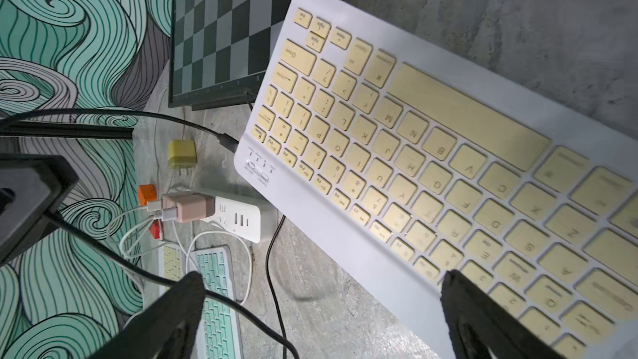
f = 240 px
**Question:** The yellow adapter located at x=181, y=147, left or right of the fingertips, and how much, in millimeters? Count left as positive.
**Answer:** 249

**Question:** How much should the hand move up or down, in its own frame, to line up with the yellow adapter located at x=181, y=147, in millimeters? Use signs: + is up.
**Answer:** -108

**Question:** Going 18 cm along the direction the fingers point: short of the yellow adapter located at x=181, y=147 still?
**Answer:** yes

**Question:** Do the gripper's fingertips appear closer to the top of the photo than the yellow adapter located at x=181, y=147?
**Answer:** no

